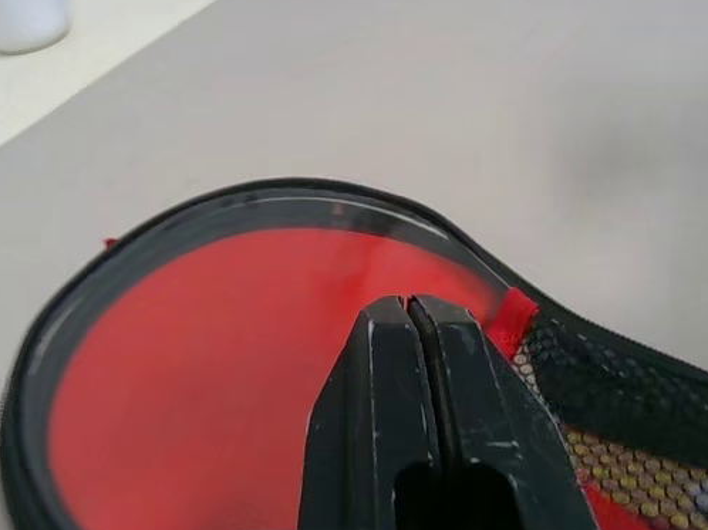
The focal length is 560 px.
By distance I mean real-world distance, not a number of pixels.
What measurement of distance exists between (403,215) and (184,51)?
303 mm

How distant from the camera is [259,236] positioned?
0.727 feet

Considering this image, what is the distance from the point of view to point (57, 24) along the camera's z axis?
495 millimetres

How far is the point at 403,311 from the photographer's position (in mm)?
85

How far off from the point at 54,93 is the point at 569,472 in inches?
18.04

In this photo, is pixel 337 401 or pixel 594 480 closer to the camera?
pixel 337 401

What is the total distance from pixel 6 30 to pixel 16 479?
0.452 m

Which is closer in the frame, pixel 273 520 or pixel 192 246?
pixel 273 520

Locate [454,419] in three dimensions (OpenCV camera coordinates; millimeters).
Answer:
(11, 18, 63)

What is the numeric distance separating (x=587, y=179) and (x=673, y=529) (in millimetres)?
162

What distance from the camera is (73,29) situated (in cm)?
51.3

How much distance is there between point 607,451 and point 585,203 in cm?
12.9

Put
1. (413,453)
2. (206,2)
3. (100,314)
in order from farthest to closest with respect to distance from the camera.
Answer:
(206,2) → (100,314) → (413,453)

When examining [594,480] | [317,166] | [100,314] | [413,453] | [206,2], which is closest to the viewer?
[413,453]

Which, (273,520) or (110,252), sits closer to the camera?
(273,520)

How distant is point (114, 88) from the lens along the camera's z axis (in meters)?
0.404

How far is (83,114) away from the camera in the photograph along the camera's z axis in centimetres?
38.3

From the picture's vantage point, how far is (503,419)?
2.53 inches

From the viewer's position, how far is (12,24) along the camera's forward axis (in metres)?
0.469

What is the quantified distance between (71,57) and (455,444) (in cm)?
50.7

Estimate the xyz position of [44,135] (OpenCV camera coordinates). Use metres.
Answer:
(-0.204, -0.086, 0.369)

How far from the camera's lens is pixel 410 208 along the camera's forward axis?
21.8 cm

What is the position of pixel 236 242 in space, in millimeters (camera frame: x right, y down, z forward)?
(-46, -9, 221)
